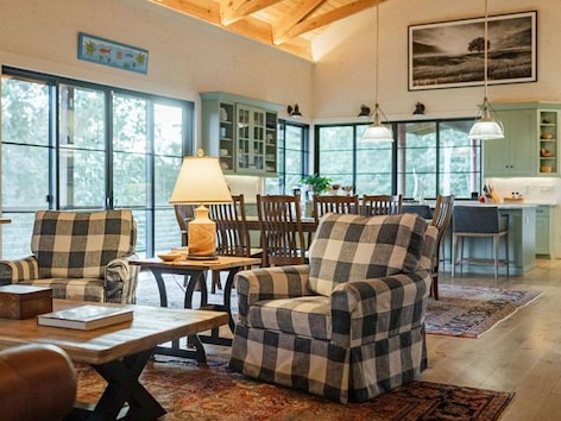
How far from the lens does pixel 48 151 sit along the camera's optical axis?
667 centimetres

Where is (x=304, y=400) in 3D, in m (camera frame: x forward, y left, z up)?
(3.16, -0.11, -0.88)

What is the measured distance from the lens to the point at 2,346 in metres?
2.38

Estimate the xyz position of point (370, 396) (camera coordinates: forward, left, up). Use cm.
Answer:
(315, -41, -85)

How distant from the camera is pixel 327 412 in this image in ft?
9.82

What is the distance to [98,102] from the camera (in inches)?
289

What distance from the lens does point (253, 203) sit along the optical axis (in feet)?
31.6

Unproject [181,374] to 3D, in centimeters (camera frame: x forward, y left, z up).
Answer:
(358, 52, -86)

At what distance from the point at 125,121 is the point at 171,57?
1167mm

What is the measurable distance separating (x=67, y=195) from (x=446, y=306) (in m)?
3.86

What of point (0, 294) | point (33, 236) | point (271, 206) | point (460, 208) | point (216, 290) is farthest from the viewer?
point (460, 208)

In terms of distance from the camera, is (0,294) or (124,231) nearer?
(0,294)

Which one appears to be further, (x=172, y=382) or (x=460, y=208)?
(x=460, y=208)

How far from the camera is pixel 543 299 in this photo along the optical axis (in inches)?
252

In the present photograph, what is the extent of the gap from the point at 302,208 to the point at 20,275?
4.22 m

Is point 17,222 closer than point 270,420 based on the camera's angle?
No

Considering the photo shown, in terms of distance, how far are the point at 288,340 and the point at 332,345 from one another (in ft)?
0.88

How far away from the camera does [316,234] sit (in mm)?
3861

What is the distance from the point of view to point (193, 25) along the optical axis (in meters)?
8.75

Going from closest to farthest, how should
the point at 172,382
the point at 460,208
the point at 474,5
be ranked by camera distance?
the point at 172,382 → the point at 460,208 → the point at 474,5

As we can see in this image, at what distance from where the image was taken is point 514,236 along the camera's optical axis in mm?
8221

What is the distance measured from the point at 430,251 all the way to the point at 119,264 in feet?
5.90

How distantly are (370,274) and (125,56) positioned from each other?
5.13m
